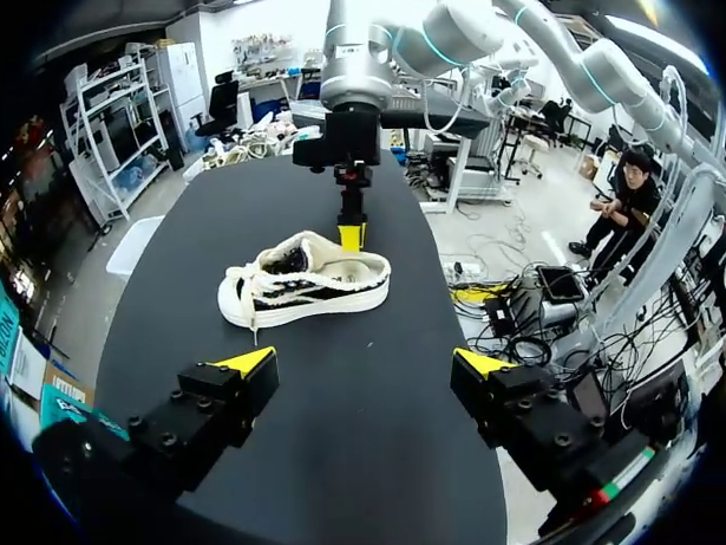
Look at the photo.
<question>Let me know the depth of the point at (305, 64). Use m. A rough figure will do. Digits only.</question>
<answer>3.27</answer>
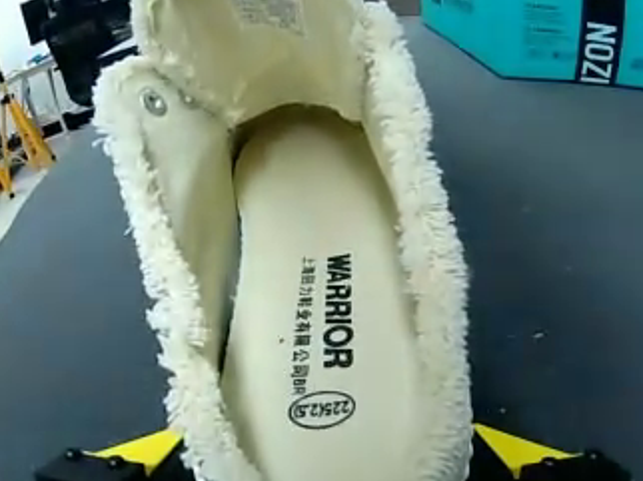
<question>Let me know the depth of the point at (312, 404). Use m. A rough figure will do. Digits only.</question>
<answer>0.10</answer>
